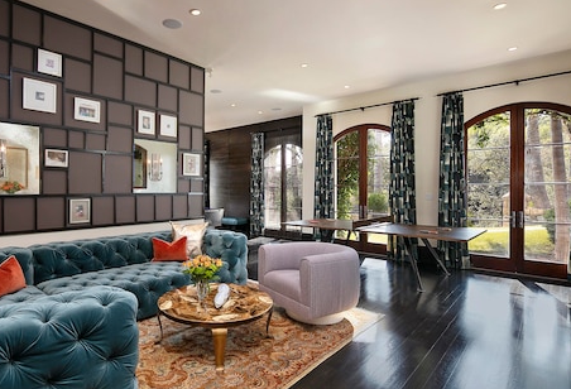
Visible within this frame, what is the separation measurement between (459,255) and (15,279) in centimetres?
572

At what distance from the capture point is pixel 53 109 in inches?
150

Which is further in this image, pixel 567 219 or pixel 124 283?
pixel 567 219

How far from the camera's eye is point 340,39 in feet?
15.0

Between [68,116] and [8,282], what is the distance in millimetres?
1978

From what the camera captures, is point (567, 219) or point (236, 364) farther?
point (567, 219)

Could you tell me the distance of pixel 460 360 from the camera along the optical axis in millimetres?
2576

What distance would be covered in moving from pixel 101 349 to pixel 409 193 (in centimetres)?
551

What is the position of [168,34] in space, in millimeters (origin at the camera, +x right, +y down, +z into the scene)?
(-1417, -1912, 4411)

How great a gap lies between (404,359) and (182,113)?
14.0 ft

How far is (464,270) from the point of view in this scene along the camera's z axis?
551cm

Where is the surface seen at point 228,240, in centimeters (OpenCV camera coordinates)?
(-72, 59, 434)

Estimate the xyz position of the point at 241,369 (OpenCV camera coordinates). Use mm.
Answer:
(-310, 1248, 2392)

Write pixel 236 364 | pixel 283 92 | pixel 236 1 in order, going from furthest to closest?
pixel 283 92 → pixel 236 1 → pixel 236 364

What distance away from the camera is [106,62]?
4.31m

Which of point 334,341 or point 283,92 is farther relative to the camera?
point 283,92

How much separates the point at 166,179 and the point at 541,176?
210 inches

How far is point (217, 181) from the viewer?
33.9ft

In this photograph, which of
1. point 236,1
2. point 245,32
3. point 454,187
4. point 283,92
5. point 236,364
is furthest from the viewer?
point 283,92

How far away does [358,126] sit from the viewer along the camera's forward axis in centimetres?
714

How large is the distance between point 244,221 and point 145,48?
17.5 ft

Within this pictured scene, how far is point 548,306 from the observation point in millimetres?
3798

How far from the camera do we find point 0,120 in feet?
11.3
